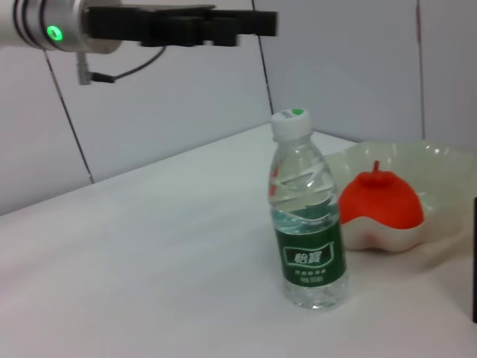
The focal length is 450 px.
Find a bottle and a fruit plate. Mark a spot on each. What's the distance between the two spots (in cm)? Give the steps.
Bottle: pixel (302, 190), depth ≈ 36.8 cm
Fruit plate: pixel (441, 173), depth ≈ 53.6 cm
Difference in the image plane ≈ 18.6 cm
Depth difference = 53.6 − 36.8 = 16.8 cm
Straight-line distance = √(difference in the image plane² + depth difference²) = √(18.6² + 16.8²) = 25.1 cm
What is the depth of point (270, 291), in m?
0.451
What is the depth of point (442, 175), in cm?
53.4
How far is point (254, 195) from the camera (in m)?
0.667
